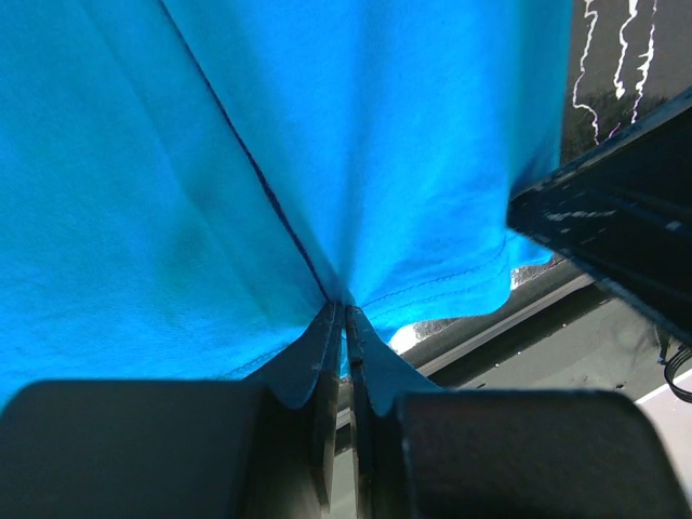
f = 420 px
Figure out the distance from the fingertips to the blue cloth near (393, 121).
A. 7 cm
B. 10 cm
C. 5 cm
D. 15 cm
A.
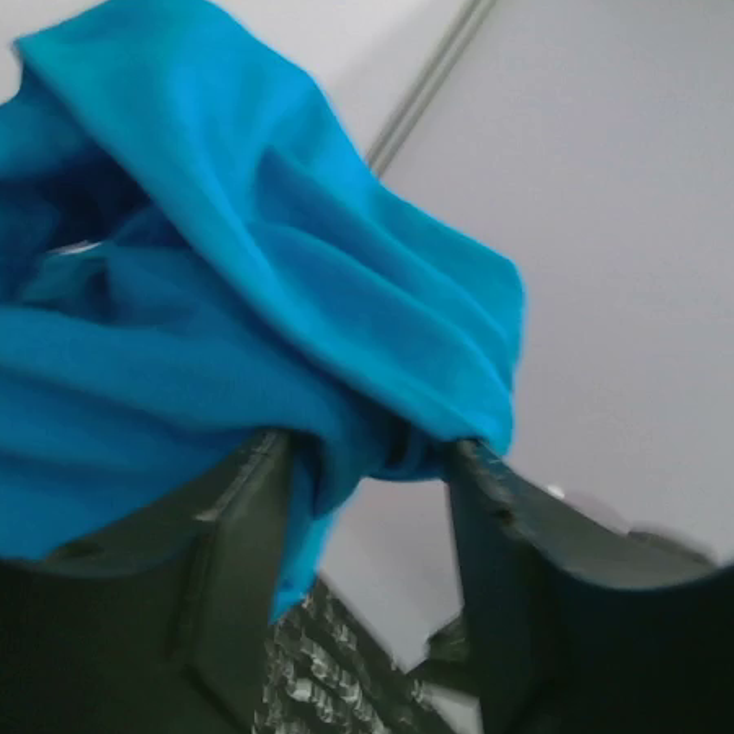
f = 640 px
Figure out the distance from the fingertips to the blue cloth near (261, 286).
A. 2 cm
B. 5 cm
B.
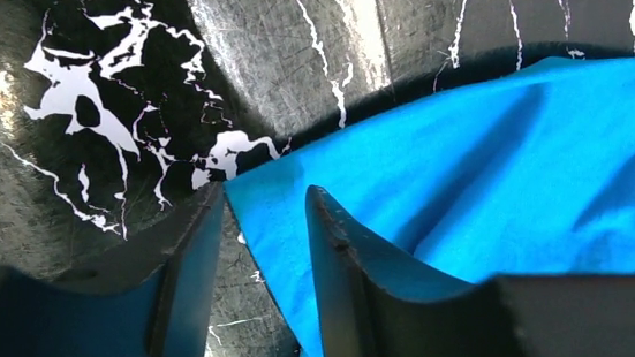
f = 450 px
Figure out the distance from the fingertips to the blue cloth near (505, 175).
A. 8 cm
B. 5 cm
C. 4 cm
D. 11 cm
D.
